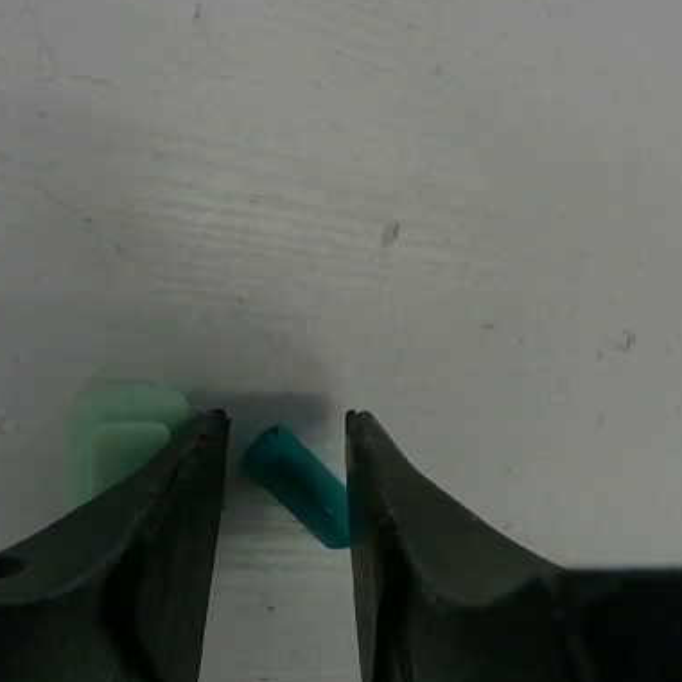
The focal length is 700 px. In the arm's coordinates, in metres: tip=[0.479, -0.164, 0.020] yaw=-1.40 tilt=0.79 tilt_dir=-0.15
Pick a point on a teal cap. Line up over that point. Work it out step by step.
Teal cap: at (297, 485)
Going straight down, the gripper lands at: (283, 416)
Gap right in the picture: about 0.002 m
Gap up in the picture: about -0.014 m
Picture right, in the arm's axes = (cos(yaw), sin(yaw)) = (cos(-1.40), sin(-1.40)) = (0.170, -0.985)
Picture up, in the arm's axes = (-sin(yaw), cos(yaw)) = (0.985, 0.170)
Move = gap right * picture right + gap up * picture up = 0.002 * (0.170, -0.985) + (-0.014) * (0.985, 0.170) = (-0.013, -0.004) m
Goal = tip + move = (0.479, -0.164) + (-0.013, -0.004) = (0.466, -0.168) m
Distance to move = sqrt((-0.013)^2 + (-0.004)^2) = 0.014 m
Already lined up (within 0.02 m)? 0.014 < 0.02, so yes
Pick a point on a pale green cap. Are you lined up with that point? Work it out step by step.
Pale green cap: at (130, 431)
Going straight down, the gripper lands at: (283, 416)
Gap right in the picture: about -0.034 m
Gap up in the picture: about 0.002 m
Picture right, in the arm's axes = (cos(yaw), sin(yaw)) = (cos(-1.40), sin(-1.40)) = (0.170, -0.985)
Picture up, in the arm's axes = (-sin(yaw), cos(yaw)) = (0.985, 0.170)
Move = gap right * picture right + gap up * picture up = -0.034 * (0.170, -0.985) + 0.002 * (0.985, 0.170) = (-0.004, 0.034) m
Goal = tip + move = (0.479, -0.164) + (-0.004, 0.034) = (0.475, -0.130) m
Distance to move = sqrt((-0.004)^2 + 0.034^2) = 0.034 m
Lined up (within 0.02 m)? 0.034 >= 0.02, so no
